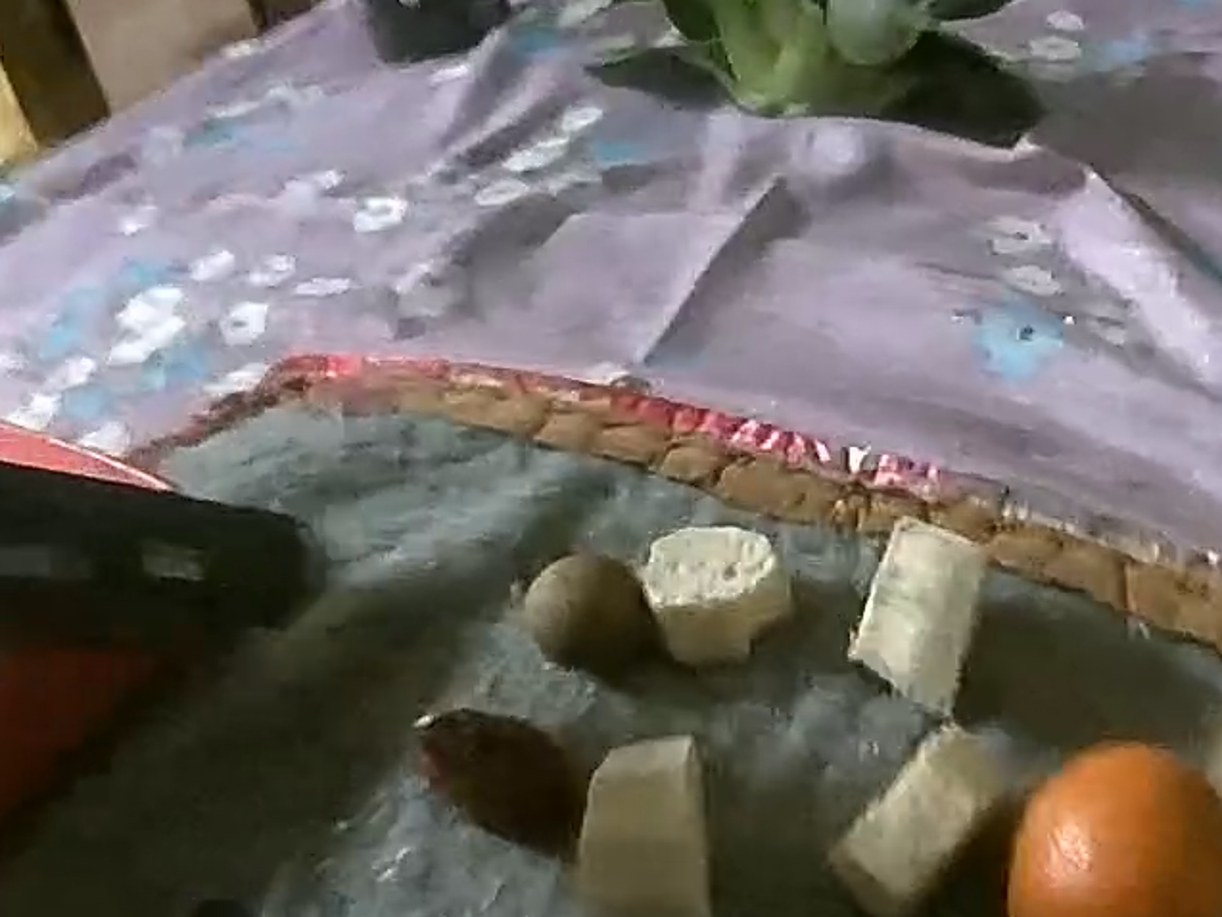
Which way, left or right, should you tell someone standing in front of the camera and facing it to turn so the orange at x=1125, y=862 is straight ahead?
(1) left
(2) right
1
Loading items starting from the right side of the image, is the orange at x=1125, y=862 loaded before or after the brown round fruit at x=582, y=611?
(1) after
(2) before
2
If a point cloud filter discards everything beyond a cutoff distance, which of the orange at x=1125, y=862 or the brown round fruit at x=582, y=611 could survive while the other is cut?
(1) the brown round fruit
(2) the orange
2
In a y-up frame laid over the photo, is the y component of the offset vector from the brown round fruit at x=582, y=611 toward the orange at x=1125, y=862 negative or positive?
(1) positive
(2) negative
2
